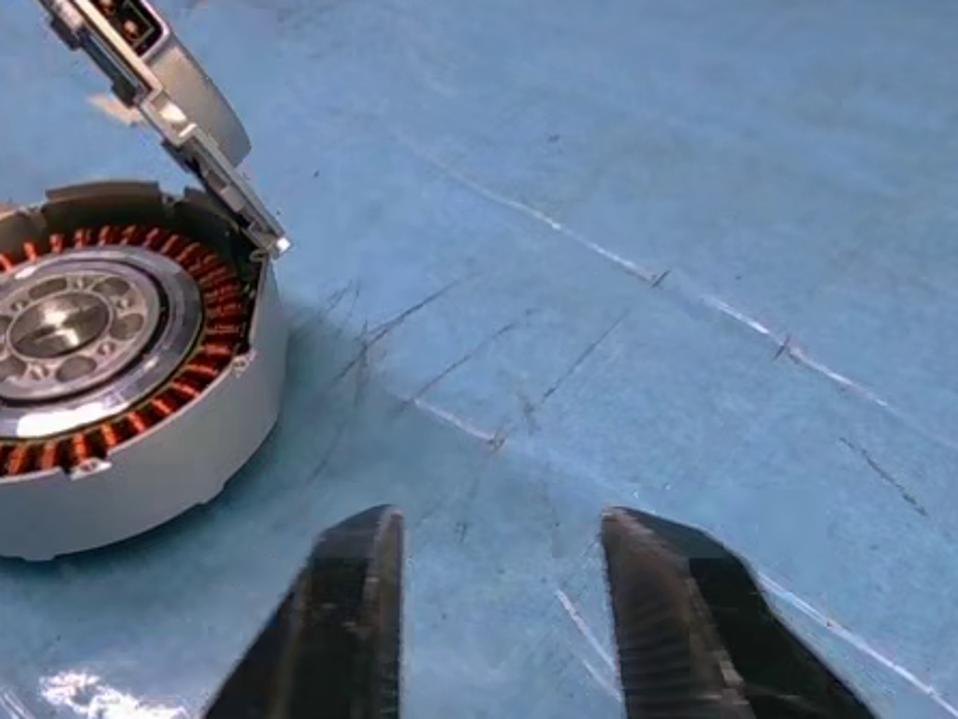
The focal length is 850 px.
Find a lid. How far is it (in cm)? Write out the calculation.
Position in the image: (102, 16)
Edges: (126, 104), (185, 51)
Size in pixels = sqrt((185 - 126)^2 + (104 - 51)^2) = 79 px
Physical size: about 1.4 cm
Distance = focal length * physical size / size in pixels = 850 * 1.4 / 79 = 15.1 cm
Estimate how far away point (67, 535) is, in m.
0.162
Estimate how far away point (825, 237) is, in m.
0.219
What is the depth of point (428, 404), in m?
0.196
